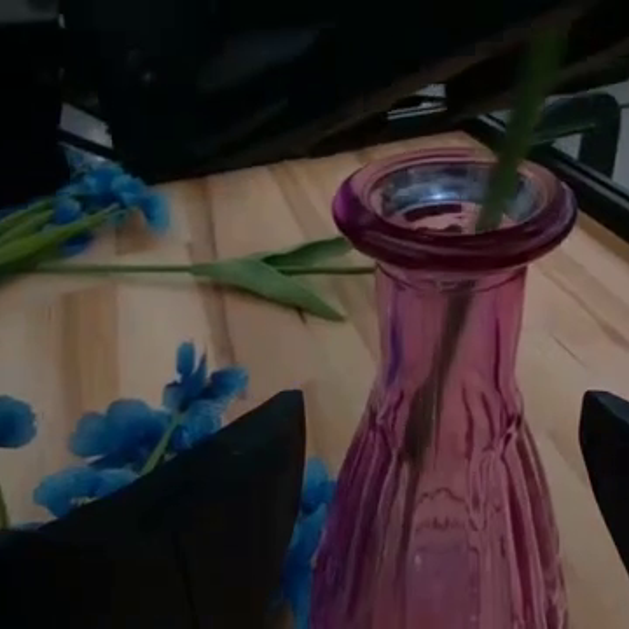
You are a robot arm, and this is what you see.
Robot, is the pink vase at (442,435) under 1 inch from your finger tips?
yes
